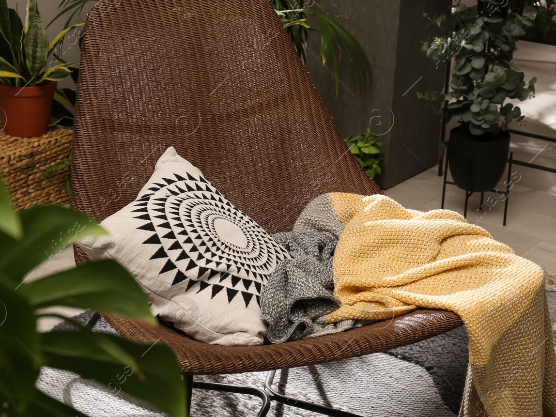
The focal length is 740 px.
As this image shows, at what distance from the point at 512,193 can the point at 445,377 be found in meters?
1.39

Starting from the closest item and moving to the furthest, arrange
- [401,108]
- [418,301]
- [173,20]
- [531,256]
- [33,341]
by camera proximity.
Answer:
1. [33,341]
2. [418,301]
3. [173,20]
4. [531,256]
5. [401,108]

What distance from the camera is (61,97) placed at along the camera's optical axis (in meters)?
2.80

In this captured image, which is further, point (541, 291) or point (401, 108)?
point (401, 108)

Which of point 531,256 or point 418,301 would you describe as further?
point 531,256

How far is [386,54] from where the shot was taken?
295 centimetres

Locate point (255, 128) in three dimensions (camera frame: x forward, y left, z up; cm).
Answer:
(190, 6, 20)

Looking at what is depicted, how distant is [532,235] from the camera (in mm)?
2769

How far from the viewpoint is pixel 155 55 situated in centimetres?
180

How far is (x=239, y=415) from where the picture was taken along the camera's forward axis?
1778mm

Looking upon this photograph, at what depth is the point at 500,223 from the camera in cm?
286

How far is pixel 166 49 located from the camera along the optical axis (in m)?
1.82

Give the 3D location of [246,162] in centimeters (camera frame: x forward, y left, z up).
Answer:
(189, 8, 12)

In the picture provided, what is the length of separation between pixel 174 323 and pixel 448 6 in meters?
2.13

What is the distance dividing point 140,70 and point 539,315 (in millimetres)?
1049

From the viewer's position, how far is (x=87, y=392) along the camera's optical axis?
5.99 feet

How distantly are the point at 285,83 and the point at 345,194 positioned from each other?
1.14ft

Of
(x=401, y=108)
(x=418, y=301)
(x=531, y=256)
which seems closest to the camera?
(x=418, y=301)

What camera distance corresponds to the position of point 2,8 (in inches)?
102

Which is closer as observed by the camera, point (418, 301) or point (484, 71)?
point (418, 301)

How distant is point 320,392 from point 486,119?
129 cm

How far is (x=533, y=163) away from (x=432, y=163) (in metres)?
0.47

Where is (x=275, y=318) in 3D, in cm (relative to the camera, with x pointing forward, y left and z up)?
(147, 0, -22)
